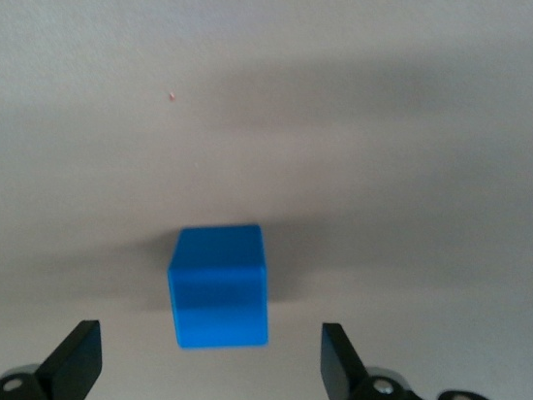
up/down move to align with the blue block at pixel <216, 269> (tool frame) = up: 2.1 cm
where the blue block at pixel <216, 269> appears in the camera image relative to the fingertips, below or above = above
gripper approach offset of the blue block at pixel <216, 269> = 2.3 cm
